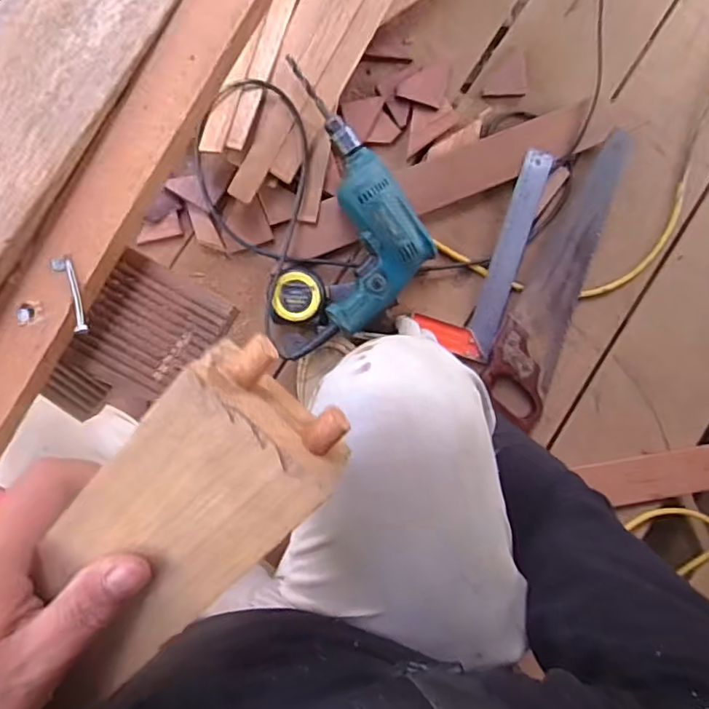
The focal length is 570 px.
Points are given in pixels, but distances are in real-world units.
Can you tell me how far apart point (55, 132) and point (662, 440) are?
873mm

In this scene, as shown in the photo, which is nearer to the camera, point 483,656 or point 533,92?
point 483,656

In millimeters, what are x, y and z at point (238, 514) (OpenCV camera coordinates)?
(-44, 61, 216)

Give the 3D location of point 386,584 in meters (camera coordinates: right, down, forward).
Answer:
(0.020, 0.145, 0.356)

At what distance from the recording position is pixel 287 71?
71.9cm

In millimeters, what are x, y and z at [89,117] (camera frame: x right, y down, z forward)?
(-123, -109, 261)

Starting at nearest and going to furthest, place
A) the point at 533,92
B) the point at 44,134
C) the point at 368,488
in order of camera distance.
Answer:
1. the point at 44,134
2. the point at 368,488
3. the point at 533,92

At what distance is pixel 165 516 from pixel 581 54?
84.0cm

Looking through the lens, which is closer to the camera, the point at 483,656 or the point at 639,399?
the point at 483,656

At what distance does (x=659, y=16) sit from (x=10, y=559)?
3.396 feet

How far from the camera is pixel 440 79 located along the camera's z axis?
2.565ft

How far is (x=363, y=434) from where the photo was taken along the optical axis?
33.8cm

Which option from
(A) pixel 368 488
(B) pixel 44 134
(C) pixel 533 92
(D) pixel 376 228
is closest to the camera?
(B) pixel 44 134

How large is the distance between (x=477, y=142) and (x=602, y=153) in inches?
7.30

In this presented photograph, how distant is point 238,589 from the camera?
1.537ft

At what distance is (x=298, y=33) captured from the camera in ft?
2.369

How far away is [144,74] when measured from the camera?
0.890ft

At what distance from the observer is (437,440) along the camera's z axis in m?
0.338

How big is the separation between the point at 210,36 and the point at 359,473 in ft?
0.801

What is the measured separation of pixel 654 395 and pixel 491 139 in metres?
0.452

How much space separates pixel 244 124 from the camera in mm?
701

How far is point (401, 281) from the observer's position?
736 millimetres

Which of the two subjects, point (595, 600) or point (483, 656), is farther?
point (483, 656)
